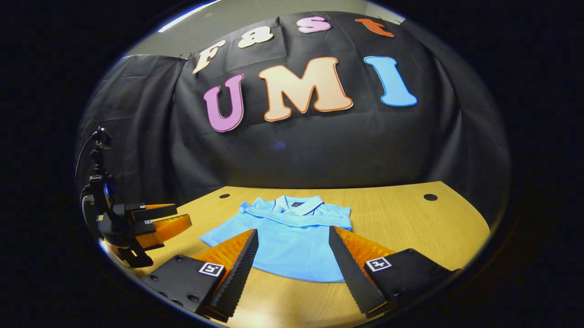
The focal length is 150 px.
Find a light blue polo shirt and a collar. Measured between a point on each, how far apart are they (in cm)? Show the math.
Light blue polo shirt: at (290, 220), depth ≈ 37.0 cm
Collar: at (313, 202), depth ≈ 46.0 cm
Difference across the image ≈ 8.0 cm
Depth difference = 46.0 − 37.0 = 9.0 cm
Total distance = √(difference across the image² + depth difference²) = √(8.0² + 9.0²) = 12.0 cm
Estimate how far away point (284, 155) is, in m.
0.604
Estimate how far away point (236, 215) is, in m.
0.424
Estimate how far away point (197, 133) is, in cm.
67.5
